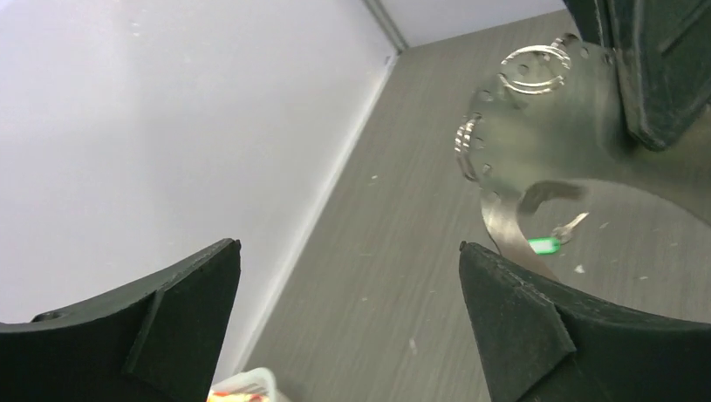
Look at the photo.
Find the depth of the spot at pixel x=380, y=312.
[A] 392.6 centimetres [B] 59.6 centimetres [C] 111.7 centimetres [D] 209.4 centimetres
[B]
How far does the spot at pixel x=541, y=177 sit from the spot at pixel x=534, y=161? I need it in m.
0.006 metres
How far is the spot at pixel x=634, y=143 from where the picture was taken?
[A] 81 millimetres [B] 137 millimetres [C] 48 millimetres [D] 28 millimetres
[B]
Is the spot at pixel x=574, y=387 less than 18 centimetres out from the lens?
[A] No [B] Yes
[B]
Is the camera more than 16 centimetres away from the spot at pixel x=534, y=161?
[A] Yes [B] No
[B]
